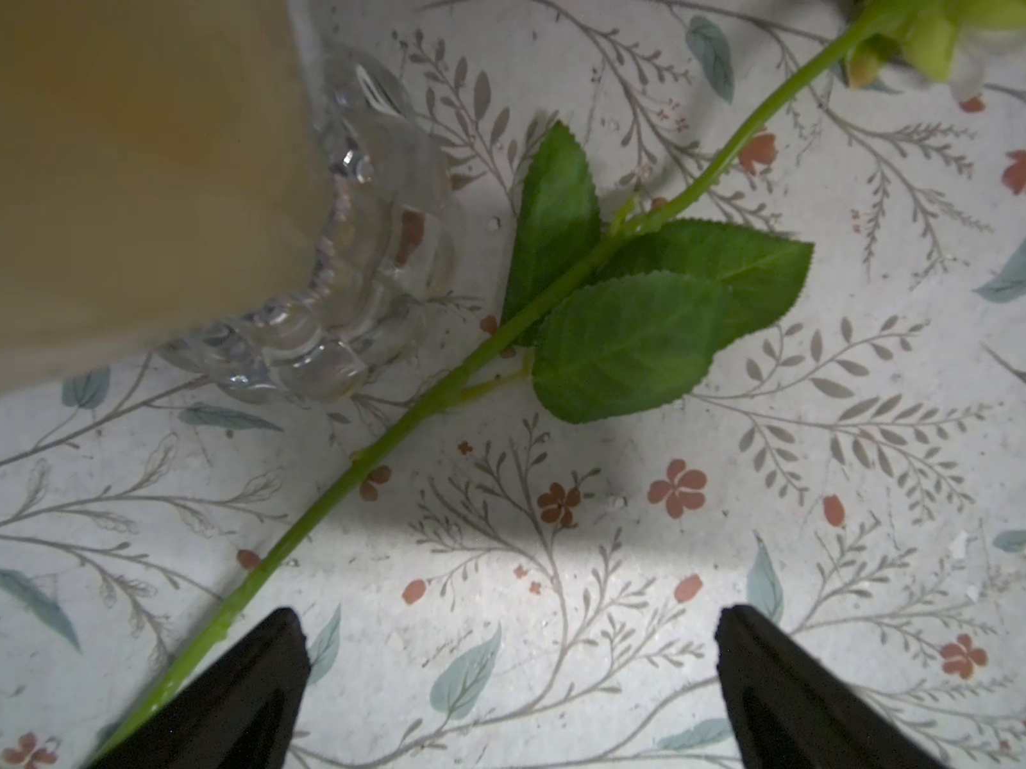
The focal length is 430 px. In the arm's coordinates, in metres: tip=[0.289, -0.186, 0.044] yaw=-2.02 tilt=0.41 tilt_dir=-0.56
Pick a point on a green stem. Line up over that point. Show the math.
Green stem: pixel (449, 393)
Going straight down, the gripper lands at: (502, 556)
Offset right in the picture ~ -0.015 m
Offset up in the picture ~ 0.046 m
Picture right, in the arm's axes = (cos(yaw), sin(yaw)) = (cos(-2.02), sin(-2.02)) = (-0.434, -0.901)
Picture up, in the arm's axes = (-sin(yaw), cos(yaw)) = (0.901, -0.434)
Move = offset right * picture right + offset up * picture up = -0.015 * (-0.434, -0.901) + 0.046 * (0.901, -0.434) = (0.048, -0.006) m
Target = tip + move = (0.289, -0.186) + (0.048, -0.006) = (0.337, -0.192) m
Distance to move = sqrt(0.048**2 + (-0.006)**2) = 0.048 m
Lined up to begin with (within 0.02 m)? 0.048 >= 0.02, so no
